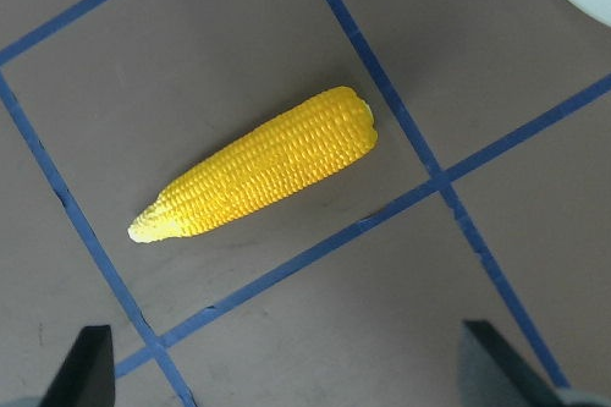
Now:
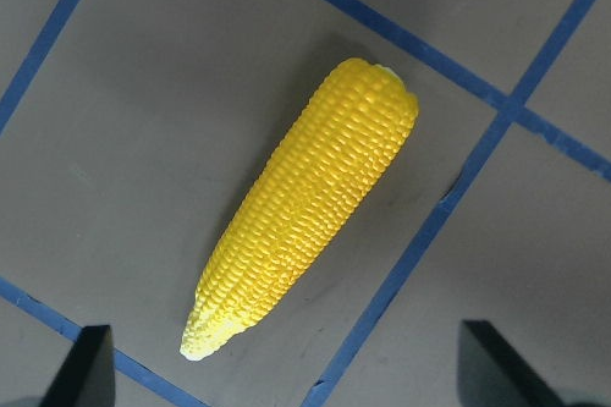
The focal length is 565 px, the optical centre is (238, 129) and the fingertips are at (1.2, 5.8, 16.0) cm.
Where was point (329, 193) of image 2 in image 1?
[286, 167]
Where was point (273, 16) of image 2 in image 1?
[308, 33]
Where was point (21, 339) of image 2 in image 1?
[18, 168]
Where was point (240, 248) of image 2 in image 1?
[207, 175]
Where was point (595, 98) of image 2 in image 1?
[501, 203]
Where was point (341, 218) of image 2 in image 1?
[286, 190]
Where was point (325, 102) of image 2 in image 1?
[315, 105]
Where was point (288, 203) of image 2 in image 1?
[256, 160]
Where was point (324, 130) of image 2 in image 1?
[304, 123]
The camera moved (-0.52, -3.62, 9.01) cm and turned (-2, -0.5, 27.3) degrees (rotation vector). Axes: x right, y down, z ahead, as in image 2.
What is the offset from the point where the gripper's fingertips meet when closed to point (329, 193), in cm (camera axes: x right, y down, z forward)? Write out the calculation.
Match in image 1: (286, 167)
Lens distortion: small
With the camera's turn undone = (286, 167) rotated by (2, 0.5, -27.3) degrees = (298, 121)
Disparity in y = 121 - 193 = -72 px
Pixels from centre = 121 - 129 = -8 px
Depth = (focal length * move down - pixels from centre * move ahead) / disparity = (565 * (-3.62) - (-8) * 9.01) / (-72) = (-2045.3 - (-72.08)) / (-72) = -1973.22 / (-72) = 27.4 cm
Right of the camera = (x - centre x) * depth / focal length = (329 - 238) * 27.4 / 565 = 4.4 cm
Down from the camera = (y - centre y) * depth / focal length = (193 - 129) * 27.4 / 565 = 3.1 cm
From the fingertips = (right, down, depth) - fingertips = (4.4, 3.1, 27.4) - (1.2, 5.8, 16.0) = (3.2, -2.7, 11.4) cm
Between the fingers? no
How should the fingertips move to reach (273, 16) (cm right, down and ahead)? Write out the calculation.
Match in image 1: (308, 33)
Lens distortion: small
With the camera's turn undone = (308, 33) rotated by (2, 0.5, -27.3) degrees = (256, -10)
Disparity in y = -10 - 16 = -26 px
Pixels from centre = -10 - 129 = -139 px
Depth = (focal length * move down - pixels from centre * move ahead) / disparity = (565 * (-3.62) - (-139) * 9.01) / (-26) = (-2045.3 - (-1252.39)) / (-26) = -792.91 / (-26) = 30.5 cm
Right of the camera = (x - centre x) * depth / focal length = (273 - 238) * 30.5 / 565 = 1.9 cm
Down from the camera = (y - centre y) * depth / focal length = (16 - 129) * 30.5 / 565 = -6.1 cm
From the fingertips = (right, down, depth) - fingertips = (1.9, -6.1, 30.5) - (1.2, 5.8, 16.0) = (0.7, -11.9, 14.5) cm
Between the fingers? no
